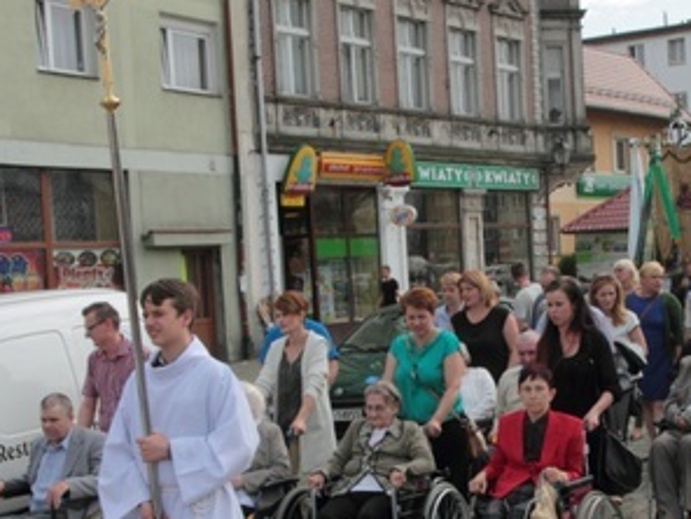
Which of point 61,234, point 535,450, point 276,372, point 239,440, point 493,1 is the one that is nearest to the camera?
point 239,440

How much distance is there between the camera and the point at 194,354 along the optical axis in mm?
6338

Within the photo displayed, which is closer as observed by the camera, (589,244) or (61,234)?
(61,234)

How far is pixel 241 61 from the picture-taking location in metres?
27.3

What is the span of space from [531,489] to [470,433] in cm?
171

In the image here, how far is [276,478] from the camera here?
9362mm

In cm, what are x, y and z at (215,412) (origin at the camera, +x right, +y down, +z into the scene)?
(-56, 67, 616)

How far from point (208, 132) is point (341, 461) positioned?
60.5 ft

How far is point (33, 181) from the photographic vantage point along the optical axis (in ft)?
75.3

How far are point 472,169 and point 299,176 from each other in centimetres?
686

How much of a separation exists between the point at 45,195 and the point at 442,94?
12.4m

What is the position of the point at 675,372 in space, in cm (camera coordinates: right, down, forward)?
(283, 96, 1184)

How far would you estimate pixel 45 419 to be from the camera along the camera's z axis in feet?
29.8

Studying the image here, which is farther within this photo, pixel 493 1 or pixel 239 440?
pixel 493 1

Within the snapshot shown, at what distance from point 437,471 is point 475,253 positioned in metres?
24.7

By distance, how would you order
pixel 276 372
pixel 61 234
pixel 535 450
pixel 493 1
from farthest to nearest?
pixel 493 1 → pixel 61 234 → pixel 276 372 → pixel 535 450

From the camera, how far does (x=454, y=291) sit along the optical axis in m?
11.4

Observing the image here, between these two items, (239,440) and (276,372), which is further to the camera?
(276,372)

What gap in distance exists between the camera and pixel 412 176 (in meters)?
29.9

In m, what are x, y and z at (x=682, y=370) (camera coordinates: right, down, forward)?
(2.59, 0.84, 10.58)

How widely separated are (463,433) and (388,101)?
2220 cm

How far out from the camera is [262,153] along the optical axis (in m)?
27.5

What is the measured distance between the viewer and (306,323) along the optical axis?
11.0m
